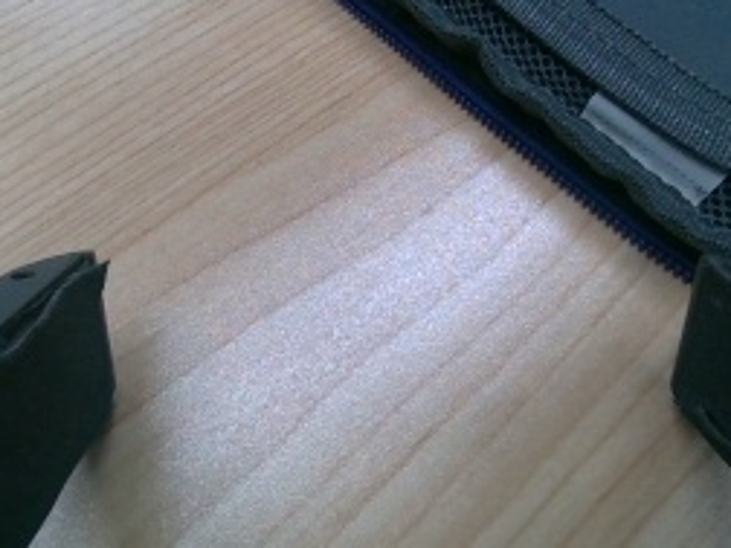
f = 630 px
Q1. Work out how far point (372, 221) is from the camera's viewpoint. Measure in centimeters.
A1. About 11.1 cm.

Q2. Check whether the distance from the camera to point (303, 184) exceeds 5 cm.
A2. Yes

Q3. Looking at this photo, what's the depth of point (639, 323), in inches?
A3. Estimated at 4.1 in.

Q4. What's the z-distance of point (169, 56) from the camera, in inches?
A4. Approximately 4.9 in.

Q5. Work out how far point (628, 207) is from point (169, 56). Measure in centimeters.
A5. roughly 9.2 cm

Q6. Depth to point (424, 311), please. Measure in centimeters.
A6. Approximately 10.4 cm.

